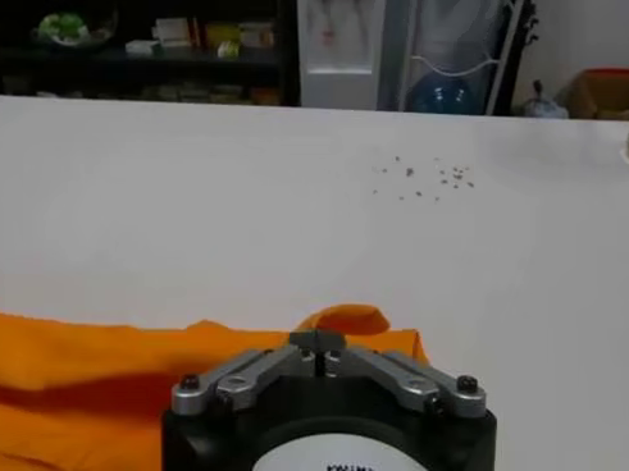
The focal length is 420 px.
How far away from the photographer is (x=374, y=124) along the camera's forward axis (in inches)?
23.47

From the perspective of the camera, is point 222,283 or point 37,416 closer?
point 37,416

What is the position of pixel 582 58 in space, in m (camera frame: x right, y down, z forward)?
(1.107, -0.735, 1.784)

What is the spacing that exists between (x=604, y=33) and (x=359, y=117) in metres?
1.67

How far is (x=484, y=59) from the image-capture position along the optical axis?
1793 mm

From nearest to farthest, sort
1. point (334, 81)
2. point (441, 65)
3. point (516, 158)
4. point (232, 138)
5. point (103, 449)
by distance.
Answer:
point (103, 449) < point (516, 158) < point (232, 138) < point (334, 81) < point (441, 65)

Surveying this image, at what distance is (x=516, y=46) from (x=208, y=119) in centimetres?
154.2

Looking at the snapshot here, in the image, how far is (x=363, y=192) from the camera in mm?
483

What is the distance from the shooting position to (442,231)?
43.5 cm

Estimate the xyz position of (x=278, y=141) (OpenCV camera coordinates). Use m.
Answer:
(-0.050, -0.128, 0.571)

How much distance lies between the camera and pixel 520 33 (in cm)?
165.8

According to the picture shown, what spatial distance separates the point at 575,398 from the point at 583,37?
191.8 centimetres

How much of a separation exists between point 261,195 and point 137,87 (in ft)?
6.10

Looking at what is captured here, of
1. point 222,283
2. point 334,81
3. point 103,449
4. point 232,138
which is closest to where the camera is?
point 103,449

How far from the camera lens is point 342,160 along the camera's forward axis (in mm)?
532

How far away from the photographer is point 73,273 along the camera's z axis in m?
0.40

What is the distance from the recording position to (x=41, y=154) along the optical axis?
0.56 m

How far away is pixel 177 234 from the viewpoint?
43.7cm

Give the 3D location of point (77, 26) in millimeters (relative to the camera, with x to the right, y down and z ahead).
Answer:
(-988, -871, 1687)

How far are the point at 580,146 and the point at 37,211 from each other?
2.190ft

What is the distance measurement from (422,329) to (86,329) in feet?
0.88

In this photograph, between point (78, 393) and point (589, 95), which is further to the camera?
point (589, 95)

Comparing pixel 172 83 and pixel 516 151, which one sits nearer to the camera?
pixel 516 151
